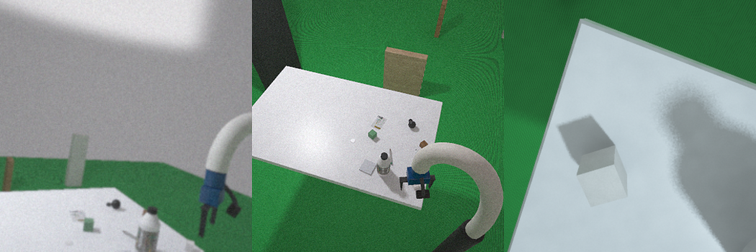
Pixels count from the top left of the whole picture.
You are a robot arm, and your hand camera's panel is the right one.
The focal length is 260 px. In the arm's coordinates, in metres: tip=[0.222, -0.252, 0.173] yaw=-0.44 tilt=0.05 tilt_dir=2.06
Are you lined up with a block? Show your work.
Block: at (603, 176)
Where the gripper would land: (635, 102)
Error right in the picture ≈ -0.020 m
Error up in the picture ≈ -0.039 m
Picture right, in the arm's axes = (cos(yaw), sin(yaw)) = (cos(-0.44), sin(-0.44)) = (0.905, -0.426)
Picture up, in the arm's axes = (-sin(yaw), cos(yaw)) = (0.426, 0.905)
Move = error right · picture right + error up · picture up = -0.020 · (0.905, -0.426) + (-0.039) · (0.426, 0.905) = (-0.035, -0.027) m
New position = tip + move = (0.222, -0.252) + (-0.035, -0.027) = (0.187, -0.279) m
Length of the move = √((-0.035)² + (-0.027)²) = 0.044 m
Lined up (within 0.02 m)? 0.044 ≥ 0.02, so no
